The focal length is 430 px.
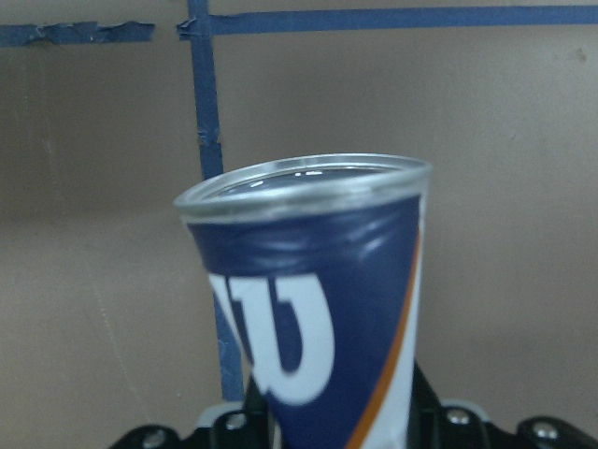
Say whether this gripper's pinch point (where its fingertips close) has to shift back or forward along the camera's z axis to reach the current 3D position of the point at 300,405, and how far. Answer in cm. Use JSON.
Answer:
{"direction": "back", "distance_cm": 2.7}

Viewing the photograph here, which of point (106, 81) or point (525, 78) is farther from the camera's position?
point (525, 78)

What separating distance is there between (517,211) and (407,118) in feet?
0.242

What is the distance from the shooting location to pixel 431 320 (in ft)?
0.702

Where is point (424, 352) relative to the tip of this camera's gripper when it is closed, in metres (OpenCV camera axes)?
(0.048, 0.004, 0.054)

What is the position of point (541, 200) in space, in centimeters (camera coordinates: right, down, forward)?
(12.2, -1.1, 22.2)

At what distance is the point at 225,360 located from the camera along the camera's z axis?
0.202 meters

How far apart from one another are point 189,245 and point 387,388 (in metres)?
0.110

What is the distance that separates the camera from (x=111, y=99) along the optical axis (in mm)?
199

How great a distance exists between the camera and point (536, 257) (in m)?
0.221

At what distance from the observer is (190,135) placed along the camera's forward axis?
0.202 meters

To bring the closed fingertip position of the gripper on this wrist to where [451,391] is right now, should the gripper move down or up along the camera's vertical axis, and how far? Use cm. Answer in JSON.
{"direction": "down", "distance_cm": 2.4}

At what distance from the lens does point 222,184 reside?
201mm

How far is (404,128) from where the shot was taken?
214 millimetres

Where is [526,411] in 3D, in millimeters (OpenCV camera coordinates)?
(113, 97, 219)

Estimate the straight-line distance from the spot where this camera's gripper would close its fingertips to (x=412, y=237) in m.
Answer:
0.066

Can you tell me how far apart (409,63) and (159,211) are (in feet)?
0.466

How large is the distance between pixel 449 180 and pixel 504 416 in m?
0.123

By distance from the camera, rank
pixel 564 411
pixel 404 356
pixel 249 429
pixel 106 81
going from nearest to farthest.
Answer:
pixel 249 429 < pixel 404 356 < pixel 106 81 < pixel 564 411

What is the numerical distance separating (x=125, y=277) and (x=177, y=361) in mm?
46

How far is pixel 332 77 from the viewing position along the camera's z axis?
0.692ft

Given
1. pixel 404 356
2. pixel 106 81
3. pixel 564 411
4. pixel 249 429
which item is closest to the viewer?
pixel 249 429

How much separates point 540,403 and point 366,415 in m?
0.136

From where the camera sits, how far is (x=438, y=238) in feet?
0.707

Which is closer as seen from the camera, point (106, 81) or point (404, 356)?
point (404, 356)

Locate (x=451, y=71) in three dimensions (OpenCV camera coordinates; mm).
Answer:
(74, -76, 218)
